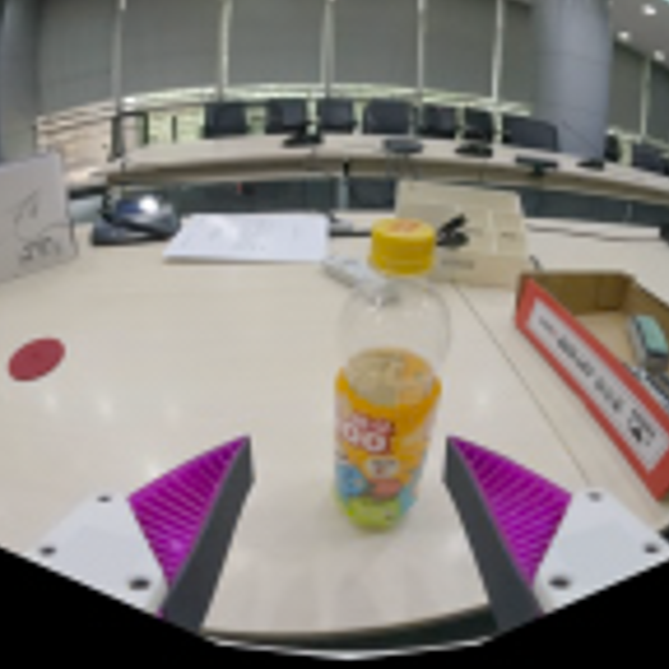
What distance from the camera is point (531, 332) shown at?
0.47 metres

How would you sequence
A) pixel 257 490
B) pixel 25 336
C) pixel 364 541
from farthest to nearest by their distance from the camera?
1. pixel 25 336
2. pixel 257 490
3. pixel 364 541

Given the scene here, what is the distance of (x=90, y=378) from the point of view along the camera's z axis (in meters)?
0.40

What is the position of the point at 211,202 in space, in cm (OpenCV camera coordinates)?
(-63.6, -66.4, 193.3)

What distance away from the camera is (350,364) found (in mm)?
206

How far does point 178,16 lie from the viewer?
364.3 cm

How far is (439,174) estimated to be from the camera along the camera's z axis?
1.83 m

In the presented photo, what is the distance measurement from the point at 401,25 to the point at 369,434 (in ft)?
20.11

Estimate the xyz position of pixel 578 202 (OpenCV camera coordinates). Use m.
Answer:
(1.695, -0.881, 2.341)

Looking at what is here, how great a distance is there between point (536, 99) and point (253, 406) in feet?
16.08

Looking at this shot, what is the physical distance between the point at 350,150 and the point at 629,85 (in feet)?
26.32

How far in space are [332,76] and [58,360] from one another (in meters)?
5.49

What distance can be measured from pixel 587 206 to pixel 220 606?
10.003 feet

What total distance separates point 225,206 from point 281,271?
151.3cm

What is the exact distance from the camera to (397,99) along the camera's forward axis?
183.89 inches

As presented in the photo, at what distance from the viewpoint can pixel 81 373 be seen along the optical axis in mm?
404

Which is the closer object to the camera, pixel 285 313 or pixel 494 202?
pixel 285 313

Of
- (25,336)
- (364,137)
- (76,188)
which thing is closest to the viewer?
(25,336)

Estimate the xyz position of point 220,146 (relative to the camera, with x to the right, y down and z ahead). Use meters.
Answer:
(-0.681, -1.087, 2.137)

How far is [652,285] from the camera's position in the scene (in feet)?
2.06

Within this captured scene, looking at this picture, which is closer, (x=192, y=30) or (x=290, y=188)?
(x=290, y=188)

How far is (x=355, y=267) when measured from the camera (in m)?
0.60

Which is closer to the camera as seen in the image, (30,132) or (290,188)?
(290,188)
